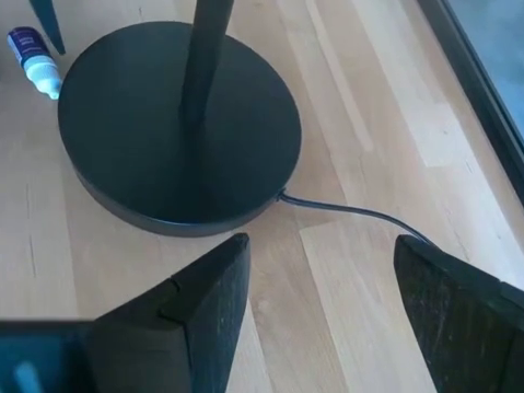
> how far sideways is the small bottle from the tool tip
About 17.4cm to the left.
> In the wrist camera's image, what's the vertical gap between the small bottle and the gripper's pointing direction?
7.1cm up relative to the gripper axis.
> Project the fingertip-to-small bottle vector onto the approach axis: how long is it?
Roughly 14.1cm ahead of the tips.
